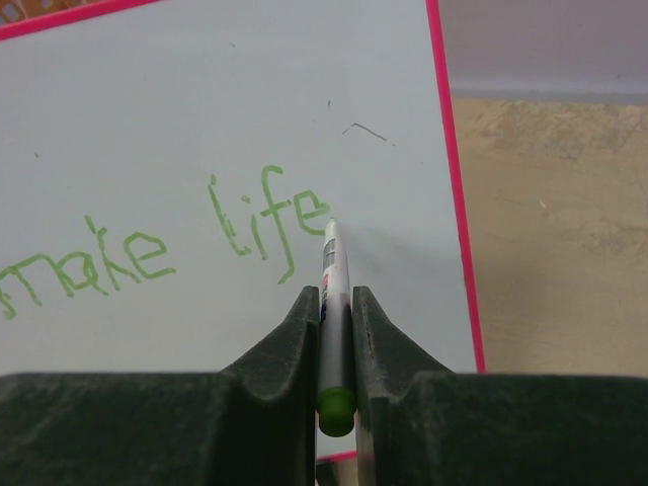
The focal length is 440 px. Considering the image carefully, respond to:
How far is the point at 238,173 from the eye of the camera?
0.23 meters

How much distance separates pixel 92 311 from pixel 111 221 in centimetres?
5.7

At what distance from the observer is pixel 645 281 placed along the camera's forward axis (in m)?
0.35

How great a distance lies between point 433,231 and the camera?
0.23 metres

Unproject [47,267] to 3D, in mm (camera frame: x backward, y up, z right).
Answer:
(-248, -14, -154)

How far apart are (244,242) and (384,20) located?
131 millimetres

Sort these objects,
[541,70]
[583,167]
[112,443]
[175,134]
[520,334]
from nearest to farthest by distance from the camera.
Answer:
1. [112,443]
2. [175,134]
3. [520,334]
4. [583,167]
5. [541,70]

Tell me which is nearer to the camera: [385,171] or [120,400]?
[120,400]

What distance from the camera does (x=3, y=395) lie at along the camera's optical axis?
0.113ft

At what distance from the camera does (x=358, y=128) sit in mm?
220

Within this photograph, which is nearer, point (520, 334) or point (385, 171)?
point (385, 171)

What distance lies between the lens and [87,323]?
0.26 meters

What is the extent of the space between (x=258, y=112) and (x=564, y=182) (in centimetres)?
32.6

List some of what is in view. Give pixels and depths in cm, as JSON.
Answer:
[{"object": "green marker", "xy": [334, 265], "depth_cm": 16.3}]

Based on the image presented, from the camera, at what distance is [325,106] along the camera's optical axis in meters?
0.22

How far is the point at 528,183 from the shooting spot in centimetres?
41.9

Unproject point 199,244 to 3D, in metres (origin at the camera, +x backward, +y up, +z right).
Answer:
(-0.243, -0.001, -0.068)

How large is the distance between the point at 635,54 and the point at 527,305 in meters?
0.30
